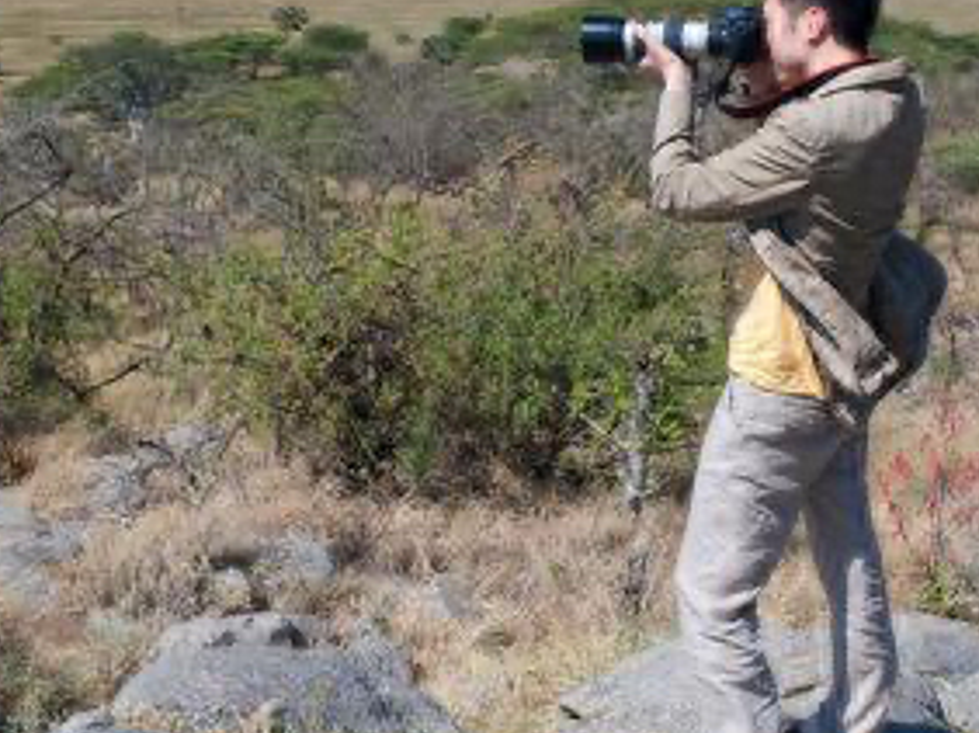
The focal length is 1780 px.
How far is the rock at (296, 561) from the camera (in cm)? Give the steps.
Edges: (255, 563), (337, 562)
Physical size ≈ 29.4 cm
Size in pixels = √((337 − 255)² + (563 − 562)²) = 82 px
Depth = focal length × physical size ÷ size in pixels = 1780 × 29.4 ÷ 82 = 638.2 cm
